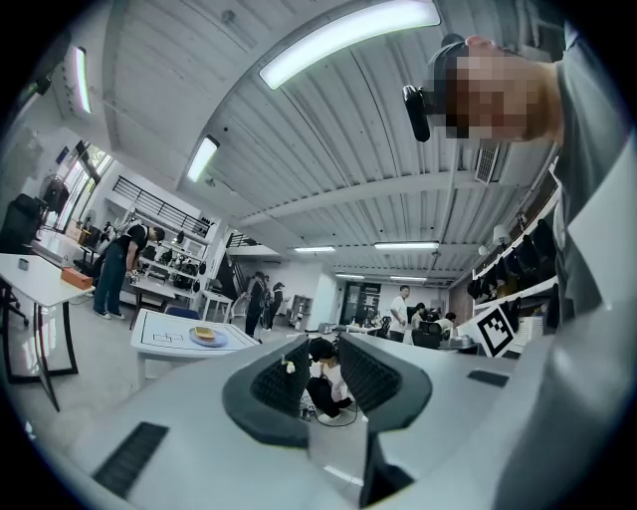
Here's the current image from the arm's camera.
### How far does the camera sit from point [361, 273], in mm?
5119 millimeters

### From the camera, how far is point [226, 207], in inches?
132.7 inches

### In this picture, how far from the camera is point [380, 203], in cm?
226.9 centimeters

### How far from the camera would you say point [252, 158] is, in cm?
185.4 centimeters

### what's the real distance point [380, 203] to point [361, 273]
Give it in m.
3.214 meters

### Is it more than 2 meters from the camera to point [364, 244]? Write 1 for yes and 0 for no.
1

